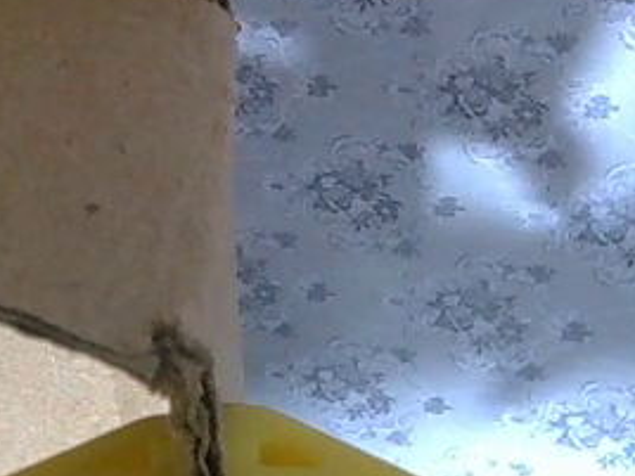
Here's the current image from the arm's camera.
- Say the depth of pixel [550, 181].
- 18.1 in
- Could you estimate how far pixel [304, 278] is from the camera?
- 20.3 in
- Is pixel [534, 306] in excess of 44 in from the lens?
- no
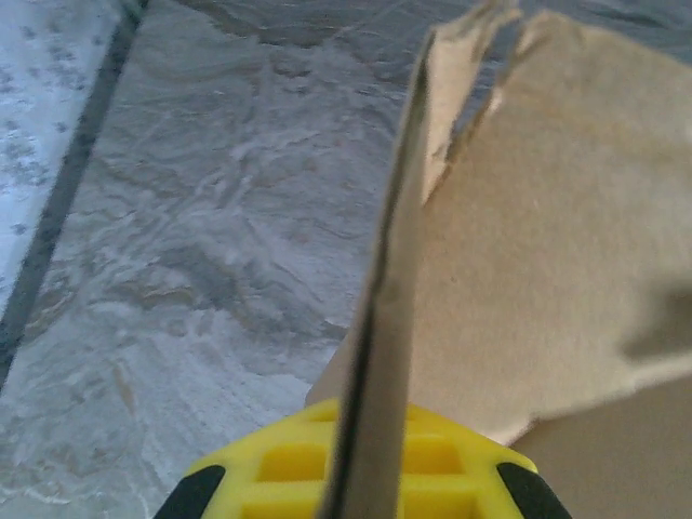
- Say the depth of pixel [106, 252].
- 15.6 in
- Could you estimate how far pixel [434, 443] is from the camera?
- 2.7 in
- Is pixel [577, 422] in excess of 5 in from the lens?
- yes
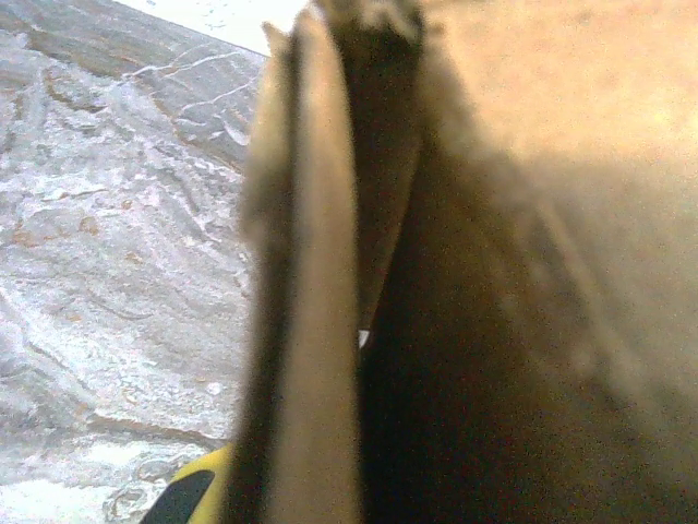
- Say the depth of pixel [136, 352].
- 13.3 in
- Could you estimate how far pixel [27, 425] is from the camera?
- 11.8 in
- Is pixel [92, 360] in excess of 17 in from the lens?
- no
